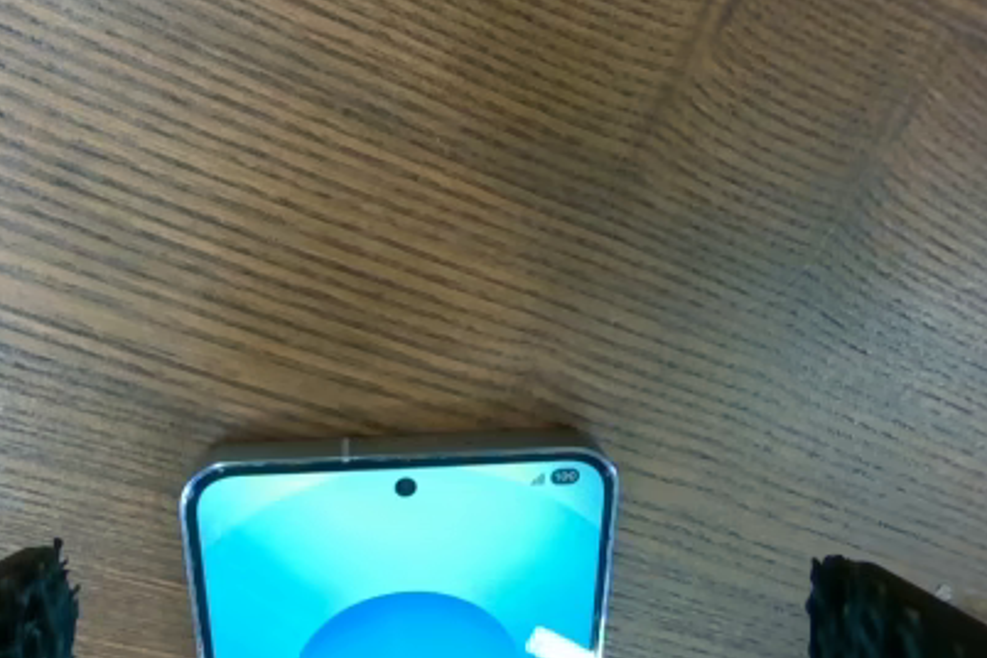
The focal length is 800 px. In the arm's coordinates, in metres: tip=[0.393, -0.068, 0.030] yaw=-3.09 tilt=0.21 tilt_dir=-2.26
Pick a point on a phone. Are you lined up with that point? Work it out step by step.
Phone: at (398, 556)
Going straight down, the gripper lands at: (422, 467)
Offset right in the picture ≈ -0.004 m
Offset up in the picture ≈ -0.017 m
Picture right, in the arm's axes = (cos(yaw), sin(yaw)) = (cos(-3.09), sin(-3.09)) = (-0.999, -0.052)
Picture up, in the arm's axes = (-sin(yaw), cos(yaw)) = (0.052, -0.999)
Move = offset right · picture right + offset up · picture up = -0.004 · (-0.999, -0.052) + (-0.017) · (0.052, -0.999) = (0.003, 0.017) m
New position = tip + move = (0.393, -0.068) + (0.003, 0.017) = (0.396, -0.051) m
Distance to move = √(0.003² + 0.017²) = 0.017 m
Lined up (within 0.02 m)? 0.017 < 0.02, so yes
